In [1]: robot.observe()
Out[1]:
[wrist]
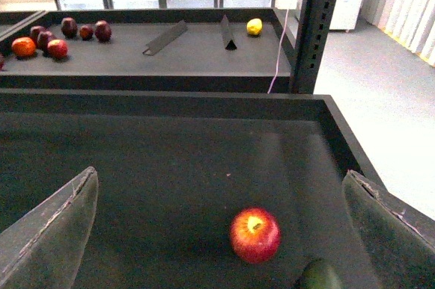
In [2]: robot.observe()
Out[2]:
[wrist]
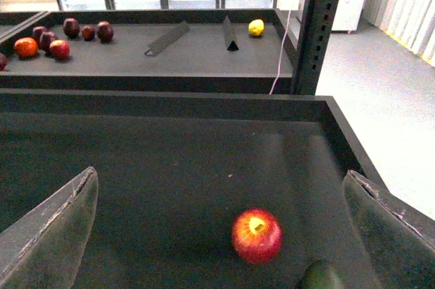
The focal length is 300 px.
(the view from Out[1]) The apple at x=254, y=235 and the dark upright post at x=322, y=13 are 19.9 inches apart.
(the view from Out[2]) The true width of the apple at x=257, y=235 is 3.0 inches.
